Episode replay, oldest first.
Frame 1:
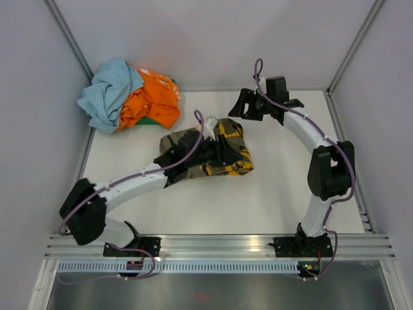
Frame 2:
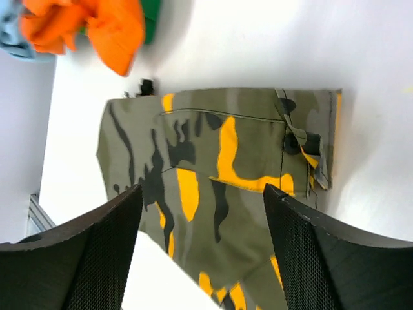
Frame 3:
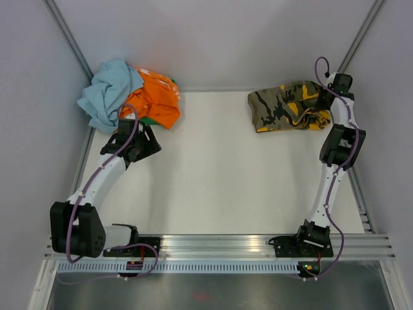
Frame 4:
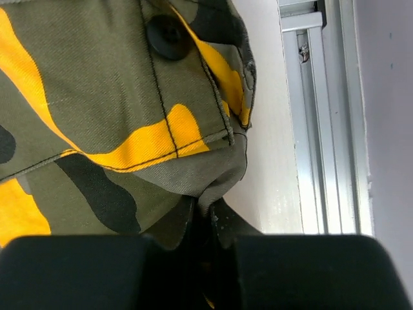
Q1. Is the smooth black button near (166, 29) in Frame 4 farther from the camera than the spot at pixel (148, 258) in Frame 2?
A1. no

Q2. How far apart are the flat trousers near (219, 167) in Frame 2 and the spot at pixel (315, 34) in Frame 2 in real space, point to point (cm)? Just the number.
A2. 17.3

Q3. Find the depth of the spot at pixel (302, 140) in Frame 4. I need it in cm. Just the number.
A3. 18.3

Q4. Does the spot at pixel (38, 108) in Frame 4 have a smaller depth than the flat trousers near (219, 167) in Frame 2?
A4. yes

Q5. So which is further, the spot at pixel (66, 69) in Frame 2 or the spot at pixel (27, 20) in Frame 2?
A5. spot at pixel (66, 69) in Frame 2

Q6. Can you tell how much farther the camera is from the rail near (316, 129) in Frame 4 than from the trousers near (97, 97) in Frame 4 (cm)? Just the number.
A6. 8.9

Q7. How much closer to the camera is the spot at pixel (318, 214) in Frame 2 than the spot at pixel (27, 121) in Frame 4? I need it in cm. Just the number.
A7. 4.0

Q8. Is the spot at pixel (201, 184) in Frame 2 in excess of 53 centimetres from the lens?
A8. no

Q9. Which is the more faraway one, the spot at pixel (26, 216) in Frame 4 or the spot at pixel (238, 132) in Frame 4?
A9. spot at pixel (26, 216) in Frame 4

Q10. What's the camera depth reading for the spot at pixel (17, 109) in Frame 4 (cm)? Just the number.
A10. 13.5

